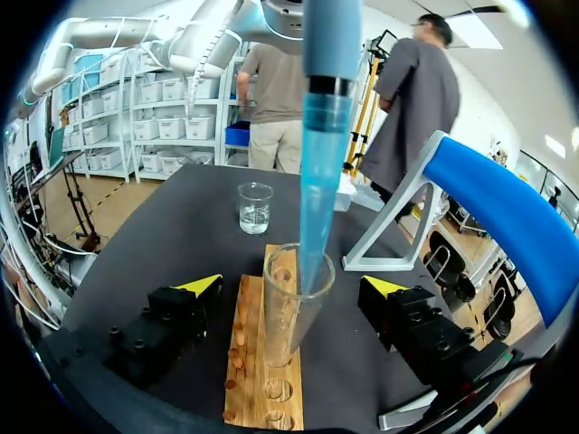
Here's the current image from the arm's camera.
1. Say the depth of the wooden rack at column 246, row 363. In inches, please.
That's 6.1 inches.
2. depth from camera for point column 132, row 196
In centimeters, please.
154.5 centimeters, roughly.
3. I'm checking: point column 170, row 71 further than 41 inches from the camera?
yes
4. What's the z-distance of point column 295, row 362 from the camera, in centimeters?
It's roughly 12.2 centimeters from the lens.
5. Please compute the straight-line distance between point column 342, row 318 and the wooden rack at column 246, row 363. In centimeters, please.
It comes to 15.0 centimeters.
